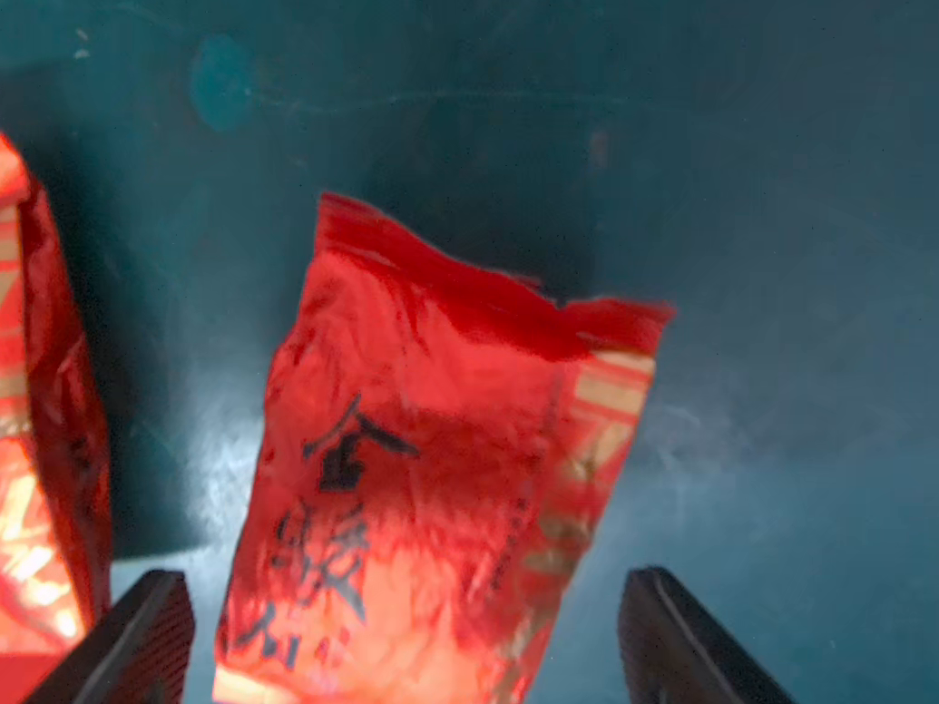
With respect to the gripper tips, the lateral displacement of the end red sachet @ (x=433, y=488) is 0.5 cm right.
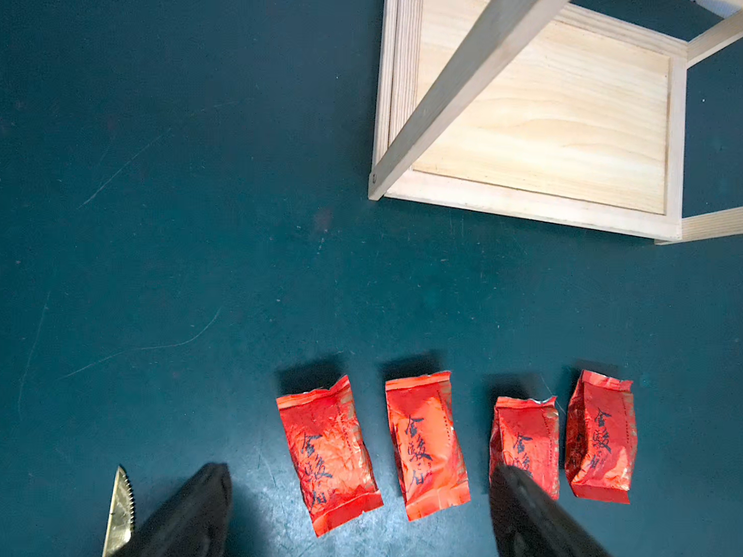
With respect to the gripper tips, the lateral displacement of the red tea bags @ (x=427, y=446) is 5.1 cm right.
